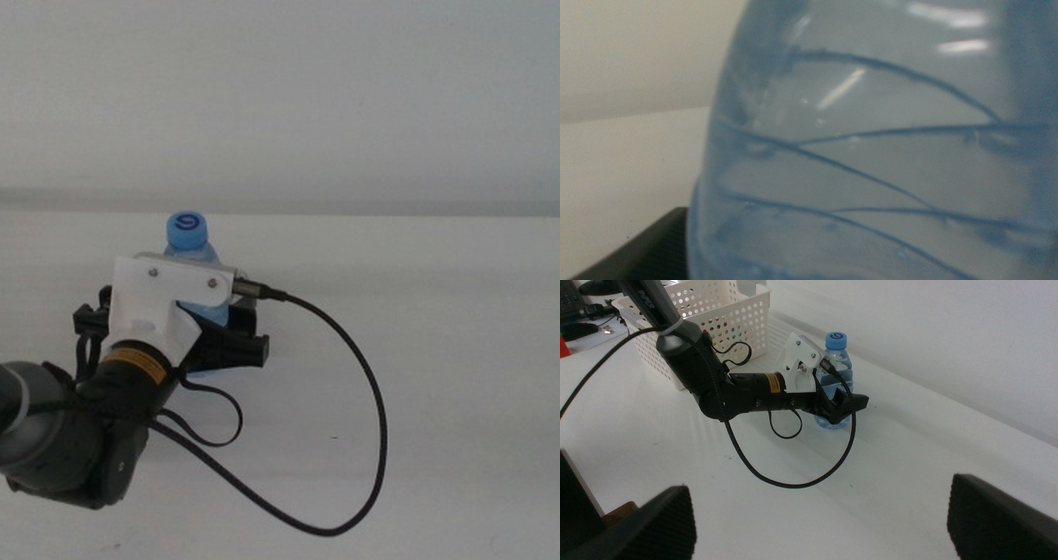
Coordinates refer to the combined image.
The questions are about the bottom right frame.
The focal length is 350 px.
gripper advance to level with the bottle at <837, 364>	43.0 centimetres
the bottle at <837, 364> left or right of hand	Right
